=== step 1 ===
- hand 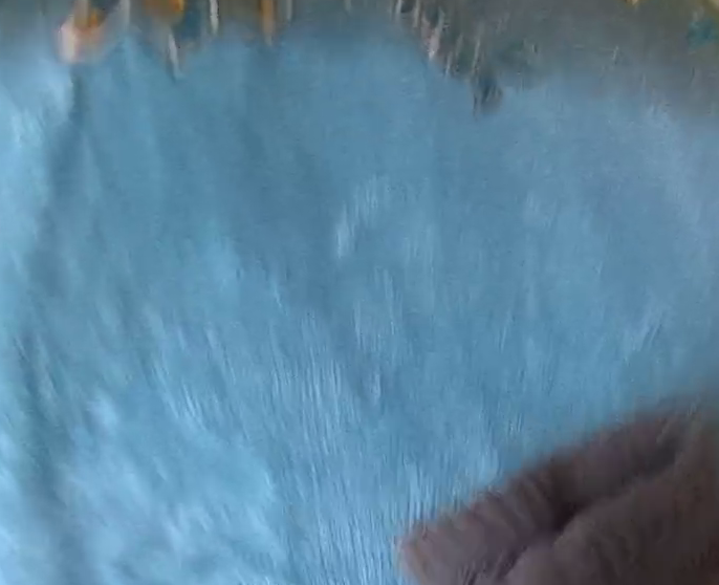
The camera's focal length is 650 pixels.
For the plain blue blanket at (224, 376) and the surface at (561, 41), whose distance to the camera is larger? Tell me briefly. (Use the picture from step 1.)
Probably the surface at (561, 41).
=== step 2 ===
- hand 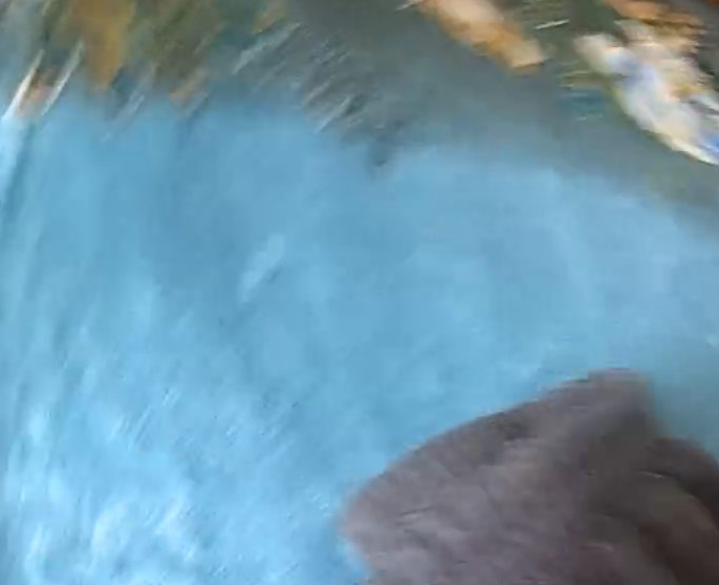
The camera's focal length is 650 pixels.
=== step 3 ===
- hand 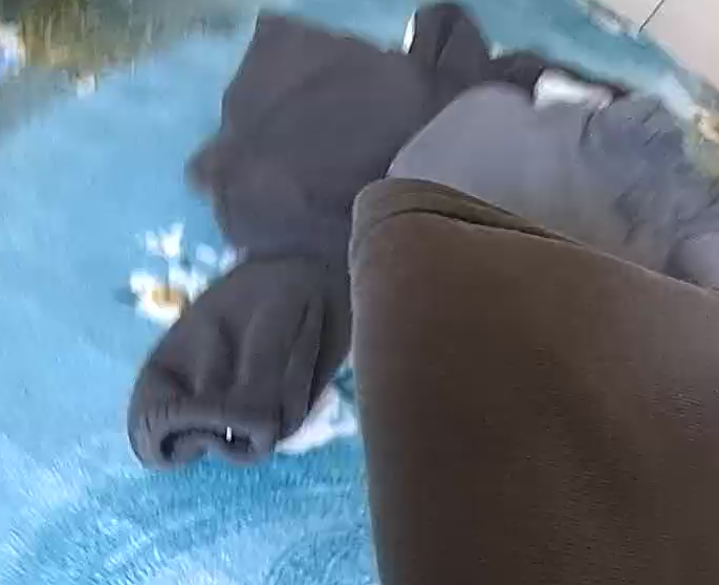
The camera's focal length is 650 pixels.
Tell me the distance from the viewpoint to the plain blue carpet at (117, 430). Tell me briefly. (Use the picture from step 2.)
Looks like 0.188 meters.
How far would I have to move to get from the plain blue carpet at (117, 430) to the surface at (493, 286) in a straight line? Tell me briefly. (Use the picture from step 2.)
Around 0.172 meters, point to point.
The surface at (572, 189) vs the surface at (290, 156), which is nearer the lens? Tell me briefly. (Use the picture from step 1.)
Pretty sure it's the surface at (290, 156).
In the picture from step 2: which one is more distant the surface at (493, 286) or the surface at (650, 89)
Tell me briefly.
The surface at (650, 89) is farther.
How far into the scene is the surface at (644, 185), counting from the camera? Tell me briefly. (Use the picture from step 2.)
Around 0.404 meters.
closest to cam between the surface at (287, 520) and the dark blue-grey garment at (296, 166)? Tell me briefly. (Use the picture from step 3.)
The surface at (287, 520) is nearer.
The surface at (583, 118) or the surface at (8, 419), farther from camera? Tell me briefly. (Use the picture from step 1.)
I'd go with the surface at (583, 118).
